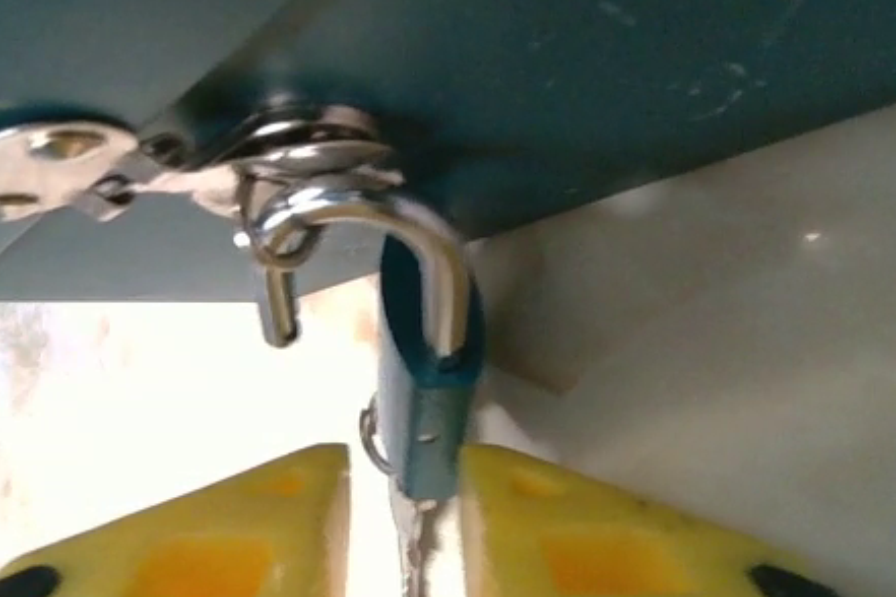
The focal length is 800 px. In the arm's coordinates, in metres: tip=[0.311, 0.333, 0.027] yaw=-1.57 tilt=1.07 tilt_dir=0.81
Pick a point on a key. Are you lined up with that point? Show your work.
Key: at (413, 587)
Spot straight below the gripper: (422, 480)
Gap right in the image ~ -0.020 m
Gap up in the image ~ -0.019 m
Image right, in the arm's axes = (cos(yaw), sin(yaw)) = (cos(-1.57), sin(-1.57)) = (0.001, -1.000)
Image up, in the arm's axes = (-sin(yaw), cos(yaw)) = (1.000, 0.001)
Move = gap right * image right + gap up * image up = -0.020 * (0.001, -1.000) + (-0.019) * (1.000, 0.001) = (-0.019, 0.020) m
New position = tip + move = (0.311, 0.333) + (-0.019, 0.020) = (0.292, 0.353) m
Distance to move = sqrt((-0.019)**2 + 0.020**2) = 0.028 m
Lined up (within 0.02 m)? 0.028 >= 0.02, so no
